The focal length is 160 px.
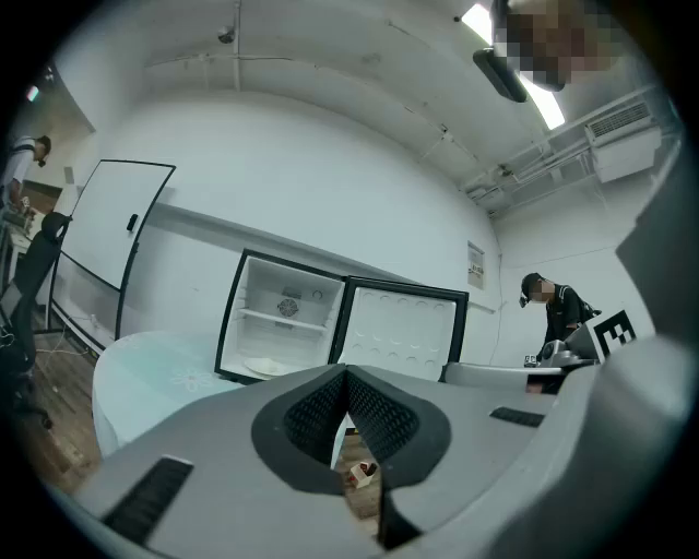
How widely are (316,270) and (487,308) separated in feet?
7.71

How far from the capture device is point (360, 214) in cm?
129.6

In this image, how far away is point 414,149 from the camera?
64.37 inches

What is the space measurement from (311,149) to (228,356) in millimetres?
1622

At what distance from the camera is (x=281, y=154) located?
1.11m

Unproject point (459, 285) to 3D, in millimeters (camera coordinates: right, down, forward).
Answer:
(1201, 65, 1626)

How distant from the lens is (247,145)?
101.6cm

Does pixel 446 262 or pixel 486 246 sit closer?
pixel 446 262

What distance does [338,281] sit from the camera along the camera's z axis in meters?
0.62

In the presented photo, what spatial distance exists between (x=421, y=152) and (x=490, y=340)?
8.637ft

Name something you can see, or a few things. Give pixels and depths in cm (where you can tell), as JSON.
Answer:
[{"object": "small white fridge", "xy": [258, 300], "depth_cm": 69.9}, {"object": "blue table", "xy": [141, 377]}, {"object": "whiteboard", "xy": [115, 240]}, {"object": "plate", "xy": [267, 366], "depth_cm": 53.3}, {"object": "little box", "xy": [362, 472]}]

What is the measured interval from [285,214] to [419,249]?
1.20 metres

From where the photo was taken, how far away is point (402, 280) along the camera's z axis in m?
1.37

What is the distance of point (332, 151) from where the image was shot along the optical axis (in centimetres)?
129.1

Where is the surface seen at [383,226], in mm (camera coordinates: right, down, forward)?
(288, -457, 1361)

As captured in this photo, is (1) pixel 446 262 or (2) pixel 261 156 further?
(1) pixel 446 262

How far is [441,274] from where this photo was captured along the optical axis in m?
1.54

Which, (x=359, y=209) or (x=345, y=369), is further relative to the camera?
(x=359, y=209)
